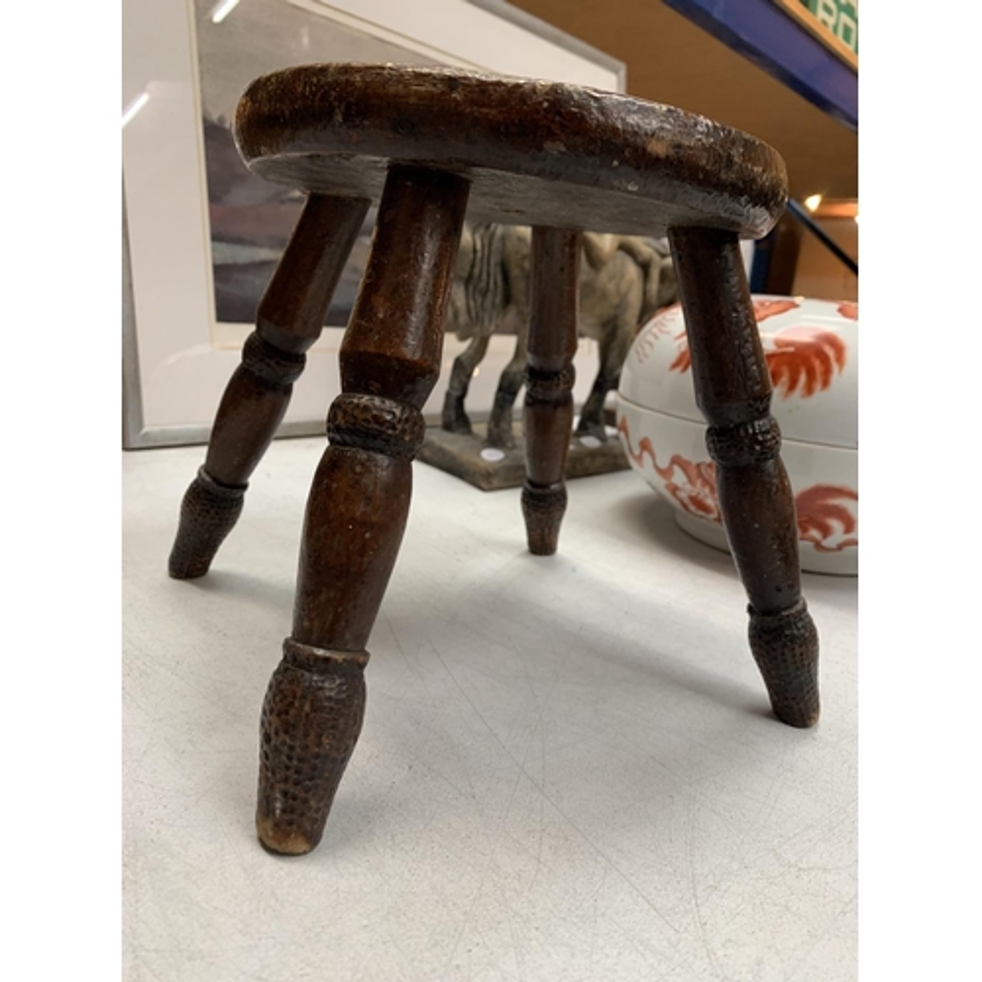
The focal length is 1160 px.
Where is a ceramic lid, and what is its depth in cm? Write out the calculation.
Pixel: (790, 362)
Edge pixels: (625, 362), (857, 370)
Size in pixels = √((857 - 625)² + (370 - 362)²) = 232 px
True size ≈ 15.6 cm
Depth = focal length · true size / size in pixels = 1160 · 15.6 / 232 = 78.0 cm
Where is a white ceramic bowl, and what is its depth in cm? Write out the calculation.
Pixel: (794, 407)
Edge pixels: (625, 368), (857, 466)
Size in pixels = √((857 - 625)² + (466 - 368)²) = 252 px
True size ≈ 17.1 cm
Depth = focal length · true size / size in pixels = 1160 · 17.1 / 252 = 78.7 cm
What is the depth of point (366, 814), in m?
0.507
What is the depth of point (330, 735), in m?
0.481
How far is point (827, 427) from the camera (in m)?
0.764
